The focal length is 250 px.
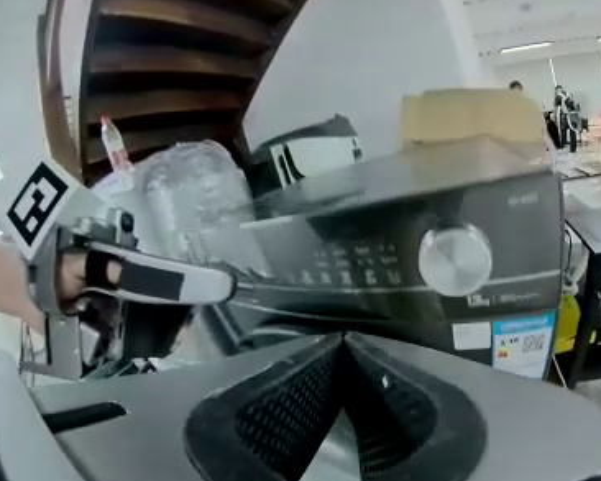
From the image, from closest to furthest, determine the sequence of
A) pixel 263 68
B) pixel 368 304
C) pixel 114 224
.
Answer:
pixel 114 224 < pixel 368 304 < pixel 263 68

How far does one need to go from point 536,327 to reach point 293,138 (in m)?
1.252

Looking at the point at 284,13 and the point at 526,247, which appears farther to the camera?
the point at 284,13

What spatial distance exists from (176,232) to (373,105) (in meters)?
1.339

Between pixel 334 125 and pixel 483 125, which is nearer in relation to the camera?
pixel 483 125

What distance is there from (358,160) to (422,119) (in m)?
0.542

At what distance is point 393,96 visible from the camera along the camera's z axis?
4.267ft

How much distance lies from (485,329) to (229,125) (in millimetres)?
2215

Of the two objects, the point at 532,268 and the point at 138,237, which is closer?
the point at 532,268

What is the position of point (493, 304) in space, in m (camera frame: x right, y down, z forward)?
(0.184, 0.067, 0.195)

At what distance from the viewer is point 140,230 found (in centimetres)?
72.1

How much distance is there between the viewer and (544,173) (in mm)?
136

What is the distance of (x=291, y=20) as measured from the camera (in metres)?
1.322

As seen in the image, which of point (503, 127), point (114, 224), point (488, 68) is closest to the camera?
point (114, 224)

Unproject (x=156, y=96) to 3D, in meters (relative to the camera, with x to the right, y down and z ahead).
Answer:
(-0.896, -0.840, 1.284)

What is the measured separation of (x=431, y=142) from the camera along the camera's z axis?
765 millimetres

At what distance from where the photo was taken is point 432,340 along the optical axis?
0.802 ft

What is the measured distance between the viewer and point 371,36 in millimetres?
1178

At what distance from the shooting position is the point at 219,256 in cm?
42.2

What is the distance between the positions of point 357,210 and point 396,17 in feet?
5.251

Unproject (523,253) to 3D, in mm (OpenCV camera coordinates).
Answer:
(192, 16, 166)

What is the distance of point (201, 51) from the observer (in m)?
1.243

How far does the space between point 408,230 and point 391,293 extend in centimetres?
7.4
